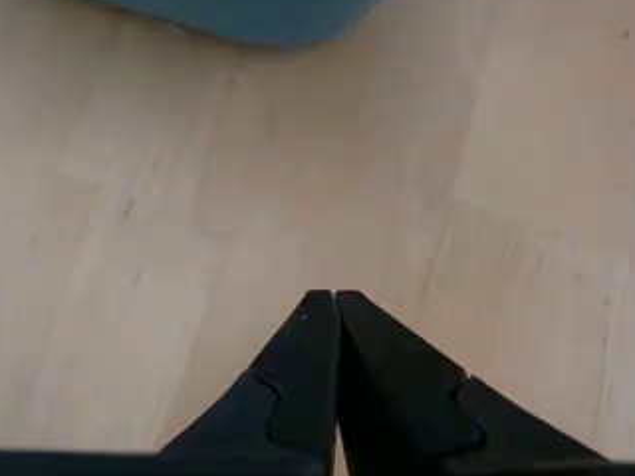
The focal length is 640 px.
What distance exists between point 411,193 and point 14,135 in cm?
9.9

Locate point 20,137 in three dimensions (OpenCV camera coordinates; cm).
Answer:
(-7.3, -2.5, 15.1)

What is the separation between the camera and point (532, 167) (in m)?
0.171

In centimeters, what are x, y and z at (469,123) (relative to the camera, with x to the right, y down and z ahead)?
(3.9, -3.0, 17.1)

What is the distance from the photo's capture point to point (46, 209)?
147 mm

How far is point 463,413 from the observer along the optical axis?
0.067 metres

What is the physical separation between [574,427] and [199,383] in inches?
3.37

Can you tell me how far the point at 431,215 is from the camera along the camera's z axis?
16.2 centimetres

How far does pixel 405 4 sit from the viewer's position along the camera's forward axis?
17.9 cm

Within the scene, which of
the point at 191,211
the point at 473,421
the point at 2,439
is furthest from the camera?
the point at 191,211

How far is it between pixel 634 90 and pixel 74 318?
0.158 m

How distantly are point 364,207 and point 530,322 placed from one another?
4.8cm

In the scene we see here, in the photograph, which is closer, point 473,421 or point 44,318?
point 473,421

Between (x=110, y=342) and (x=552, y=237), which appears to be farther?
(x=552, y=237)

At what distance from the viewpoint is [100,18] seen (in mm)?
163

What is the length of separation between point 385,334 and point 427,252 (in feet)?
0.243

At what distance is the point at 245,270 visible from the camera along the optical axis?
151 mm

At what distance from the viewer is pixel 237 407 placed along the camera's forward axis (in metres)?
0.066

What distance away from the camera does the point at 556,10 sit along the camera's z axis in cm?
18.6

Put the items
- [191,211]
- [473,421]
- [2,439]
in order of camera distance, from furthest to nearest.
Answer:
[191,211]
[2,439]
[473,421]

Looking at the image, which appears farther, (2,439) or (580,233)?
(580,233)

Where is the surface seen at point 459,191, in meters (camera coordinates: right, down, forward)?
(0.035, -0.012, 0.165)

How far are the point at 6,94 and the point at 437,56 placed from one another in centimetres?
11.3
